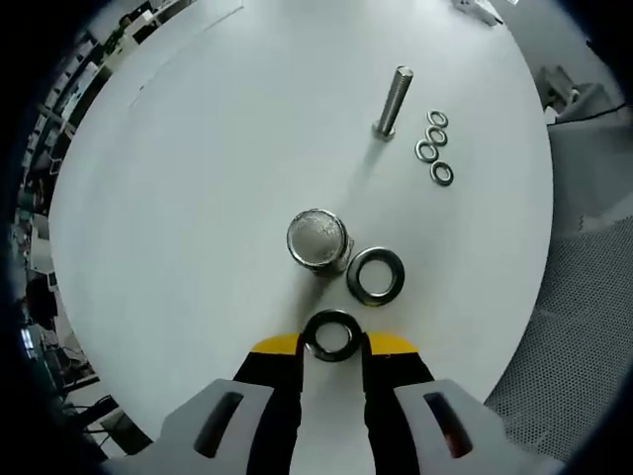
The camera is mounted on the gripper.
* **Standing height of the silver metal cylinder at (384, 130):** 6.0 cm.
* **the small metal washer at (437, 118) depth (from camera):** 13.3 cm.
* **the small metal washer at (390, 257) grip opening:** 3.5 cm.
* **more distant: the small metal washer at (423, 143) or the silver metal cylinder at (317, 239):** The small metal washer.
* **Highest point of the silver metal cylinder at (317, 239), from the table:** 6.4 cm.
